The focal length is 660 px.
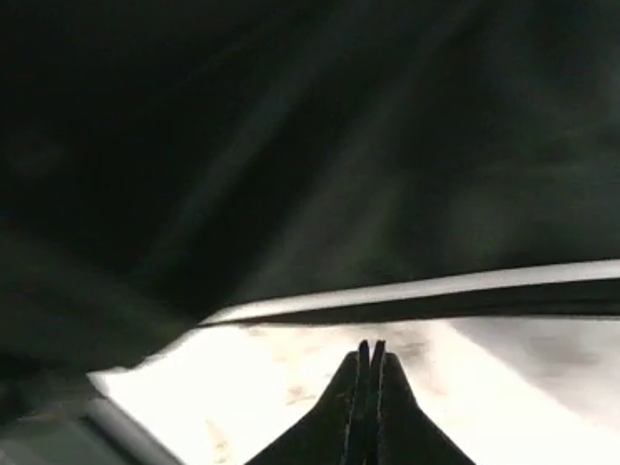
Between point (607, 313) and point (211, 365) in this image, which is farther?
point (211, 365)

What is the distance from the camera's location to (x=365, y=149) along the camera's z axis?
158 millimetres

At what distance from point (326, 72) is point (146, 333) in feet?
0.134

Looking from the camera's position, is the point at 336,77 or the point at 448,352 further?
the point at 448,352

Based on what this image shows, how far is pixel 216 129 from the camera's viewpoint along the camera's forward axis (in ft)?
0.263

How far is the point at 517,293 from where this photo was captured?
0.496ft

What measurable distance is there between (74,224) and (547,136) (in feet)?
0.333

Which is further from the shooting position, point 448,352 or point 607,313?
point 448,352

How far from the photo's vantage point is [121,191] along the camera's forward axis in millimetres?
73

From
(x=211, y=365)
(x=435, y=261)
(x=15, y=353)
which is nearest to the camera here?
(x=15, y=353)

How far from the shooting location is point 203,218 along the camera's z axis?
0.280ft

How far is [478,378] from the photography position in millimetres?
167

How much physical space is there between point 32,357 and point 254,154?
0.036 meters

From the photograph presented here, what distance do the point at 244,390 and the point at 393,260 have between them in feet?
0.272

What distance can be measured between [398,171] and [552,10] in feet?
0.162

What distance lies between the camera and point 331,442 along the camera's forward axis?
9.1cm

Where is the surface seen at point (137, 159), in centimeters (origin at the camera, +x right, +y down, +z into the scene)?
(-1.8, -0.8, 7.4)

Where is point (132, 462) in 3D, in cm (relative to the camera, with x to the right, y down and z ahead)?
(-6.8, 8.9, 26.0)

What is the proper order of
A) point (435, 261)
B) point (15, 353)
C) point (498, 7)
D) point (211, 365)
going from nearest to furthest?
point (15, 353) < point (498, 7) < point (435, 261) < point (211, 365)

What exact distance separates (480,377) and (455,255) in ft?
0.116

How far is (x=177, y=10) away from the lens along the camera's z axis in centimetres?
6.7

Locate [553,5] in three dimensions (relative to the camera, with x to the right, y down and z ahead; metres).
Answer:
(0.048, -0.045, 0.126)

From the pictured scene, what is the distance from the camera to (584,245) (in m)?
0.137
